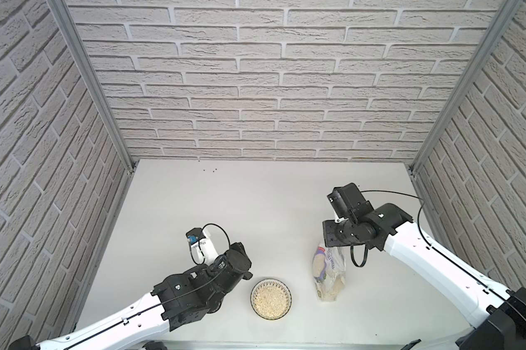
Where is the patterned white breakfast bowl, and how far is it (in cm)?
(271, 298), 82.7 cm
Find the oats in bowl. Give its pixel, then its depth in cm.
(271, 300), 82.7 cm
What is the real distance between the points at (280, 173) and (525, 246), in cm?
77.7
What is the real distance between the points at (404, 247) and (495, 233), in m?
0.535
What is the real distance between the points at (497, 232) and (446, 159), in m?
0.334
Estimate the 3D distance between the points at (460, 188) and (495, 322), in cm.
71.7
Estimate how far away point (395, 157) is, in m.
1.230
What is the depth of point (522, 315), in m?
0.409
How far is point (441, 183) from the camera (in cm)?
110.1
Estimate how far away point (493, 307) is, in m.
0.423
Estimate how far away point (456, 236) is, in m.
1.017
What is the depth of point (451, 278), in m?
0.459
